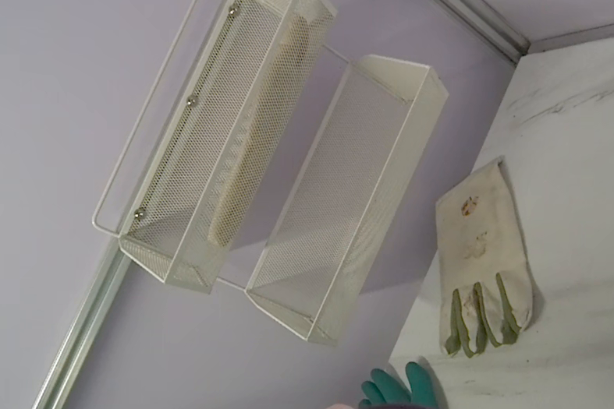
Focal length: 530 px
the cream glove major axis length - 237 mm
